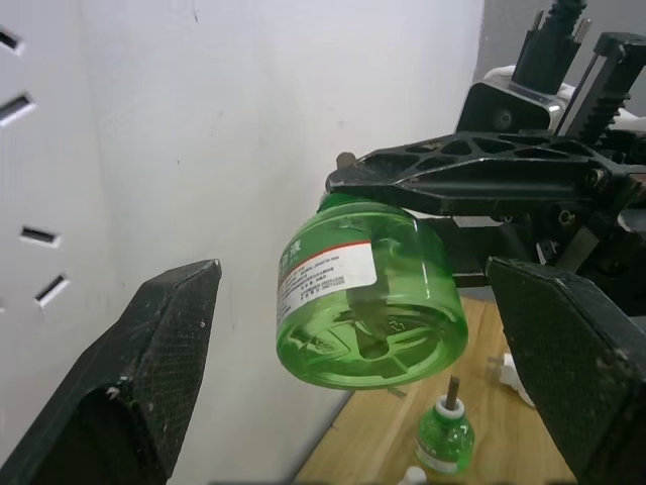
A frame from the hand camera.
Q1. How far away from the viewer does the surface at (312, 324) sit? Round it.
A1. It's roughly 0.10 meters from the lens.

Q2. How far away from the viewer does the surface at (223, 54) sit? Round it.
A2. It's roughly 0.18 meters from the lens.

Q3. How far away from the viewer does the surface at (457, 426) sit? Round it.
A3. It's roughly 0.32 meters from the lens.

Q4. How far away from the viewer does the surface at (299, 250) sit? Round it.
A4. It's roughly 0.11 meters from the lens.

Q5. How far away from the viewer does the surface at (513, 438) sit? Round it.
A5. It's roughly 0.34 meters from the lens.

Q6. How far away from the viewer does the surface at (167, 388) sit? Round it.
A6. It's roughly 0.07 meters from the lens.

